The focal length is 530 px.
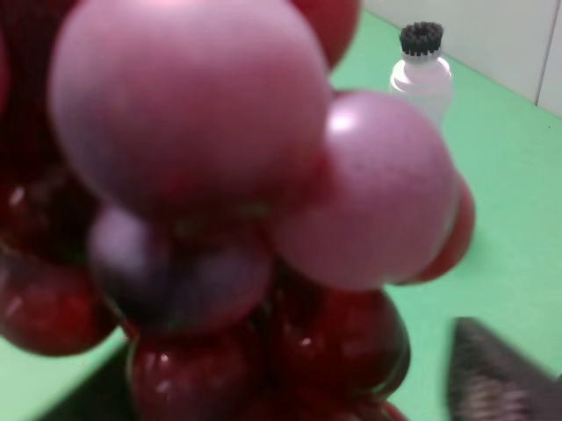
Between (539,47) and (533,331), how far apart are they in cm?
25.9

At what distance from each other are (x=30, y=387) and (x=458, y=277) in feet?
1.015

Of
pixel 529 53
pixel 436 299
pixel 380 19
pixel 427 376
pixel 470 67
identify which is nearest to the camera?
pixel 427 376

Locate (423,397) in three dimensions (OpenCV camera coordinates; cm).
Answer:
(8.7, 11.5, 33.1)

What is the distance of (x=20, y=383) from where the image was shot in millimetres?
371

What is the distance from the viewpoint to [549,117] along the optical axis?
50.2cm

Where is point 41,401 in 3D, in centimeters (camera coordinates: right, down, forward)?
(-16.1, 12.7, 36.0)

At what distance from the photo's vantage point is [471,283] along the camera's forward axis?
0.386 m

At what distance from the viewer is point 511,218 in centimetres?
42.5

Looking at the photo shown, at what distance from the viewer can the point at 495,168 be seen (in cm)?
46.7

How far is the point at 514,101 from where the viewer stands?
525 mm

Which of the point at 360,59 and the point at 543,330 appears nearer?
the point at 543,330

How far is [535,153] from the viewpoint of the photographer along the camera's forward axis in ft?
1.555

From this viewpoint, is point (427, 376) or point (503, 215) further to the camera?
point (503, 215)

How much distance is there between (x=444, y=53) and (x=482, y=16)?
0.280ft

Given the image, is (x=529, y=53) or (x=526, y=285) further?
(x=529, y=53)

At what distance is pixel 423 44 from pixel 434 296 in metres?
0.173

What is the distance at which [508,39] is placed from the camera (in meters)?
0.496

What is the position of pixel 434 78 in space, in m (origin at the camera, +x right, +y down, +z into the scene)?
(0.095, -0.083, 0.337)

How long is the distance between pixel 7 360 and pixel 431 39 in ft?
1.177

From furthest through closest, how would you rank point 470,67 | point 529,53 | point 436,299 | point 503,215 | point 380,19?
point 380,19 → point 470,67 → point 529,53 → point 503,215 → point 436,299

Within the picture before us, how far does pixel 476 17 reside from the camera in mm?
514

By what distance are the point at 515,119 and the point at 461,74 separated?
89 millimetres
